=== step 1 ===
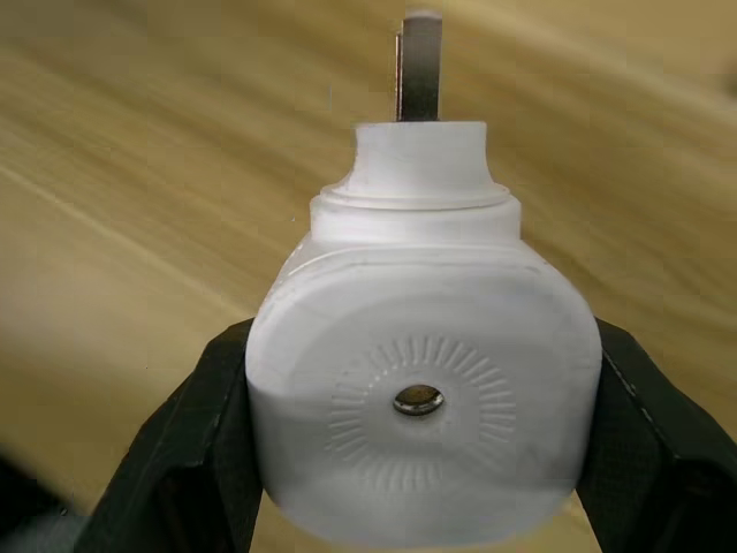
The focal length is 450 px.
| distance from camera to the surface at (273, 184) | 7 inches |
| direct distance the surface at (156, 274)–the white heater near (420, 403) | 5 inches |
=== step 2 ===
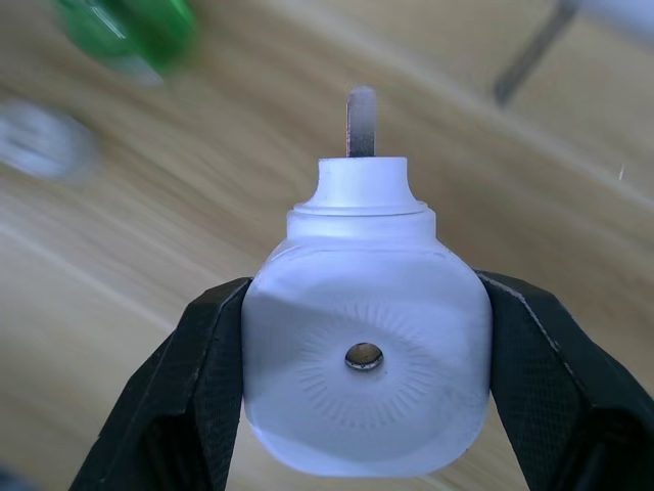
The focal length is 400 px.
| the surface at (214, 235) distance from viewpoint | 7 inches |
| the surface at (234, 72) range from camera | 7 inches |
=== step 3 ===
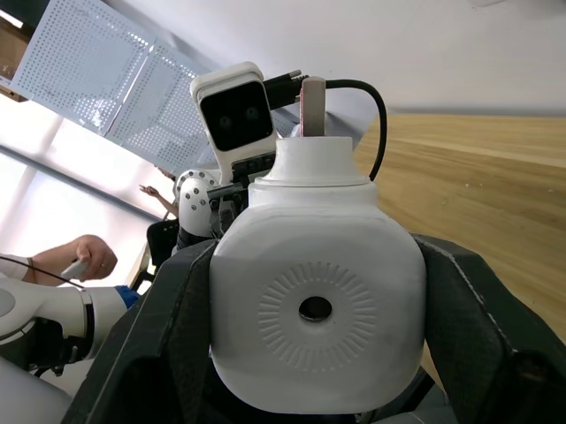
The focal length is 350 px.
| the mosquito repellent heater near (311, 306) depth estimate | 3 inches |
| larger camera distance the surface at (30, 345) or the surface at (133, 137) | The surface at (133, 137) |
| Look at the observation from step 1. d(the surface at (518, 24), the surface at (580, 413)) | 6 inches |
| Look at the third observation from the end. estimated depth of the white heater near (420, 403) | 3 inches |
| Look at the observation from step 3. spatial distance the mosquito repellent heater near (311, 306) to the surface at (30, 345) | 11 inches |
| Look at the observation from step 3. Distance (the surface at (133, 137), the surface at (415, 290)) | 53 inches |
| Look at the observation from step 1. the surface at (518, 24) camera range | 7 inches |
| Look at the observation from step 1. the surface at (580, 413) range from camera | 3 inches |
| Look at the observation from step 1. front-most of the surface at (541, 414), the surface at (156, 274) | The surface at (541, 414) |
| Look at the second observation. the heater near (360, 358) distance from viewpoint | 4 inches |
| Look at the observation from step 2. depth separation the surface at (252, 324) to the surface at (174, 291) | 4 inches |
